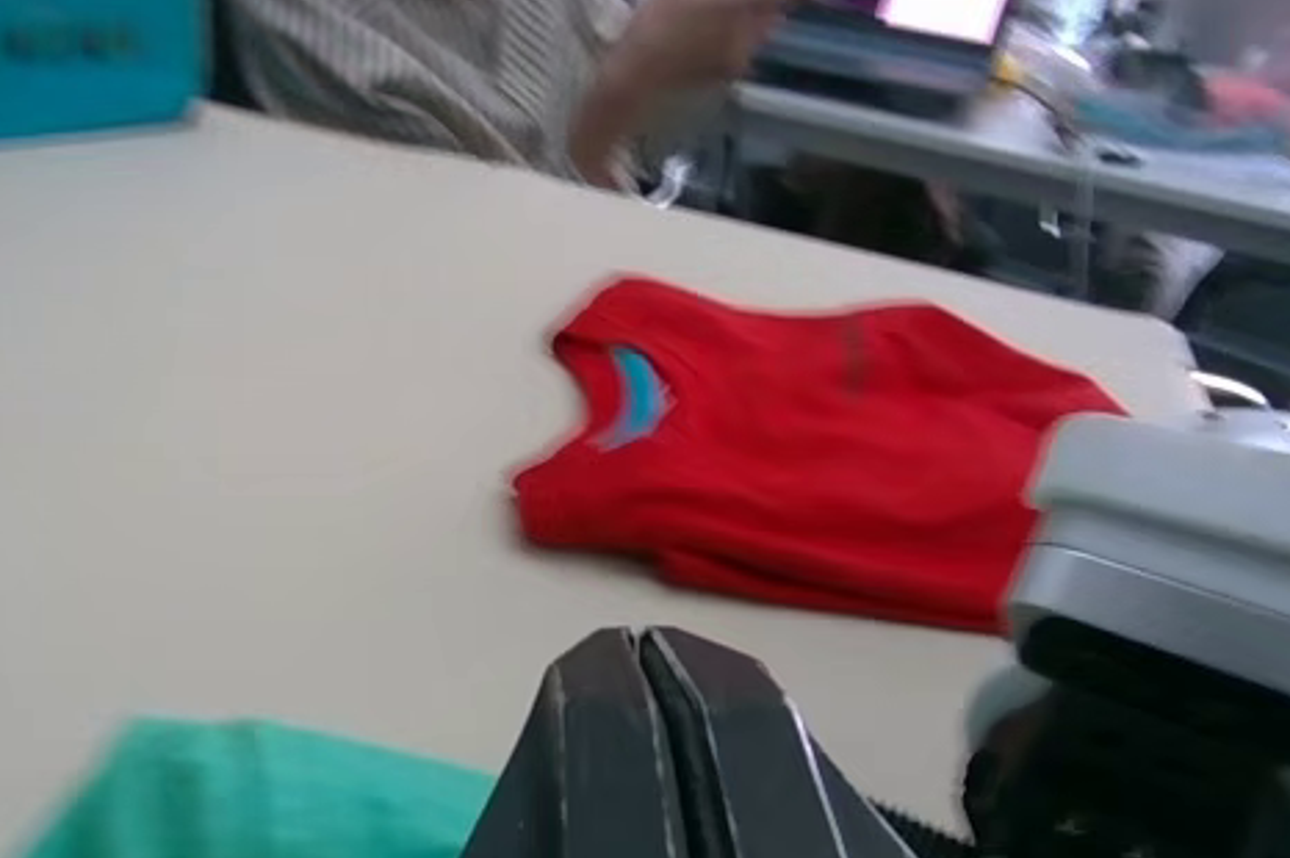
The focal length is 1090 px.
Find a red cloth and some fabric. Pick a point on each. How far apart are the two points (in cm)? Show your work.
Red cloth: pixel (837, 463), depth ≈ 37.5 cm
Fabric: pixel (375, 42), depth ≈ 86.8 cm
Offset in the image plane ≈ 44.8 cm
Depth offset = 86.8 − 37.5 = 49.3 cm
Distance = √(offset in the image plane² + depth offset²) = √(44.8² + 49.3²) = 66.6 cm
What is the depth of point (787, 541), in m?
0.327
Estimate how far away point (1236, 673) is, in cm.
13.4
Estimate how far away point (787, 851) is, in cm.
6.5
